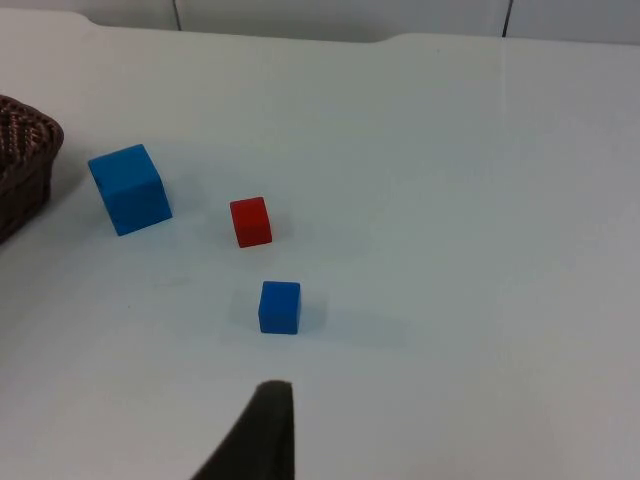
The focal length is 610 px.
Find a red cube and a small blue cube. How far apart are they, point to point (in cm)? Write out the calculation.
Red cube: at (249, 220), depth ~ 50.1 cm
Small blue cube: at (279, 305), depth ~ 44.4 cm
Offset across the image ~ 7.2 cm
Depth offset = 50.1 - 44.4 = 5.7 cm
Distance = sqrt(offset across the image**2 + depth offset**2) = sqrt(7.2**2 + 5.7**2) = 9.2 cm
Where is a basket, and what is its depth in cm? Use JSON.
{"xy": [25, 165], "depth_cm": 48.6}
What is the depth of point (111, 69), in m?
0.696
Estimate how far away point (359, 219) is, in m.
0.535
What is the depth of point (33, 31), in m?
0.754
